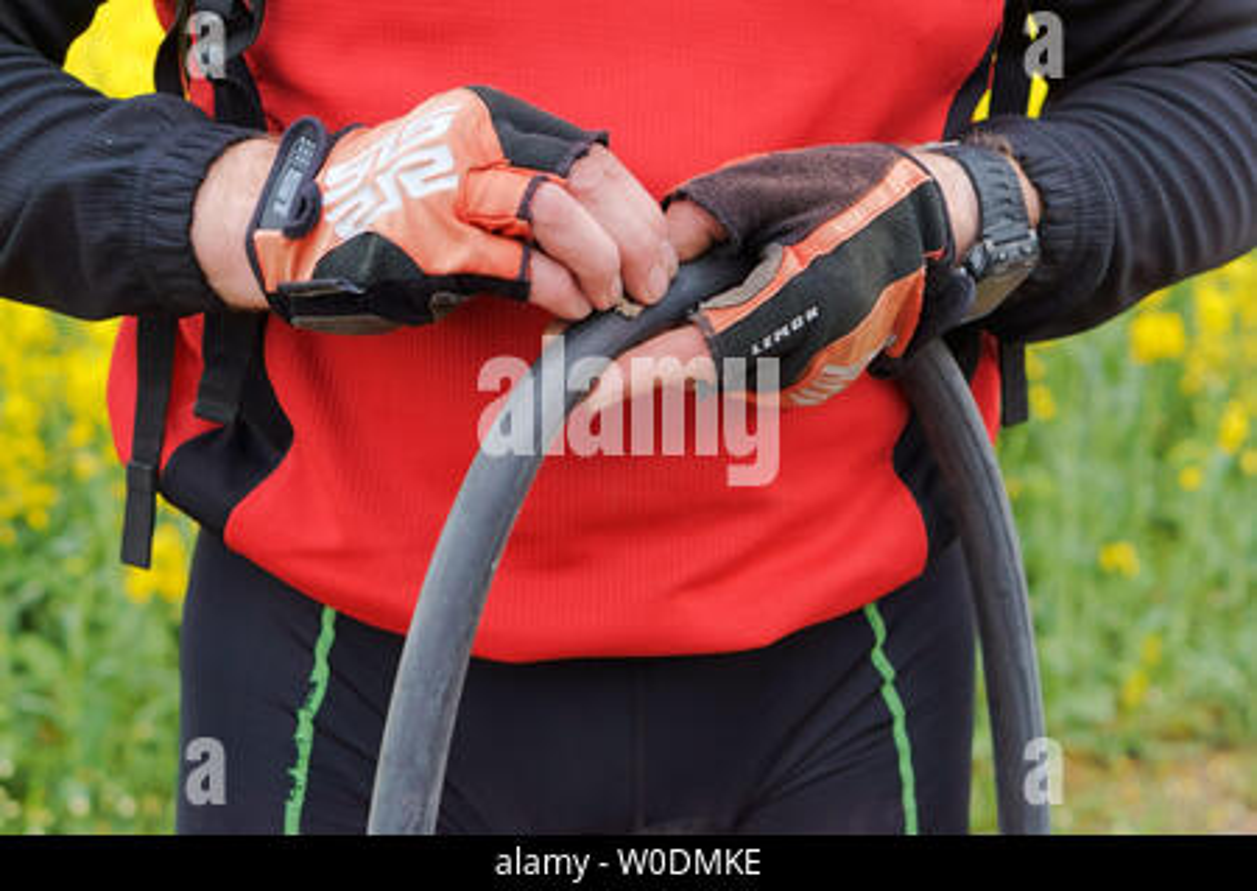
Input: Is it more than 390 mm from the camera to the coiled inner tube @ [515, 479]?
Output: yes
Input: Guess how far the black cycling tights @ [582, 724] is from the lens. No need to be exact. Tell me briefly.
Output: The black cycling tights @ [582, 724] sits 1118 mm from the camera.
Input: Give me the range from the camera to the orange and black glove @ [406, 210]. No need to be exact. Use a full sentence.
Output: The scene depth at the orange and black glove @ [406, 210] is 953 mm.
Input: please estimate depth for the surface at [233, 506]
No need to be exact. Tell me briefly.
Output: The depth of the surface at [233, 506] is 1096 mm.
